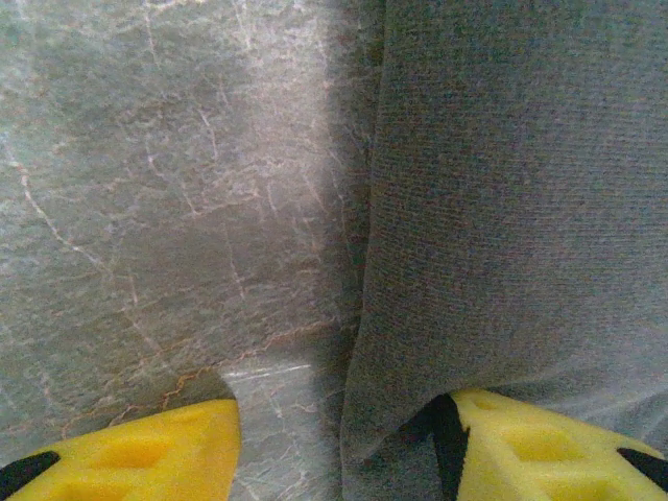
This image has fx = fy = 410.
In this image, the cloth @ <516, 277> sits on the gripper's right.
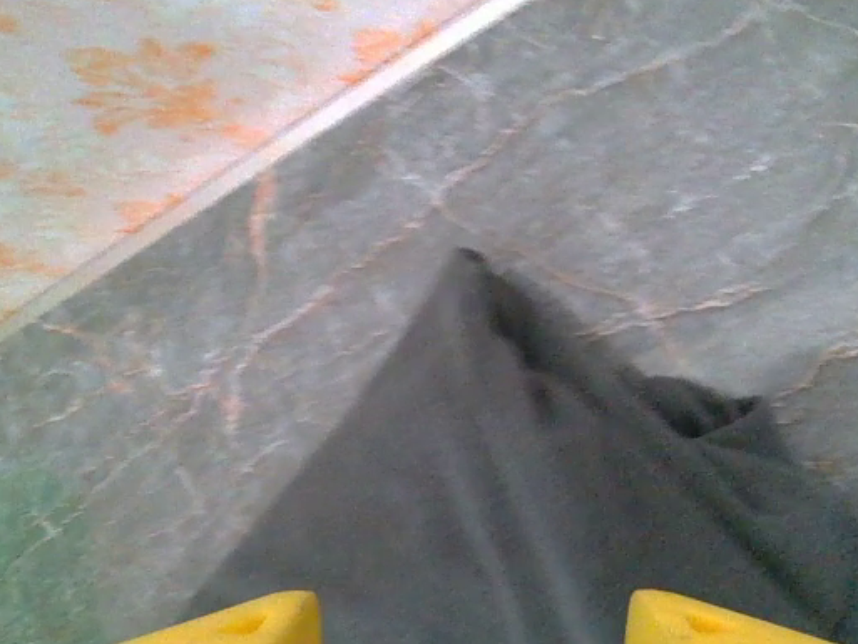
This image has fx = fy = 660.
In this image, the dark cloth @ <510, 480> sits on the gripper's right.
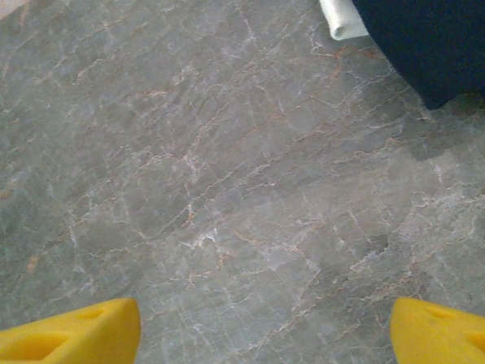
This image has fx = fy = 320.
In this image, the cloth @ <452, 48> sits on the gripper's right.
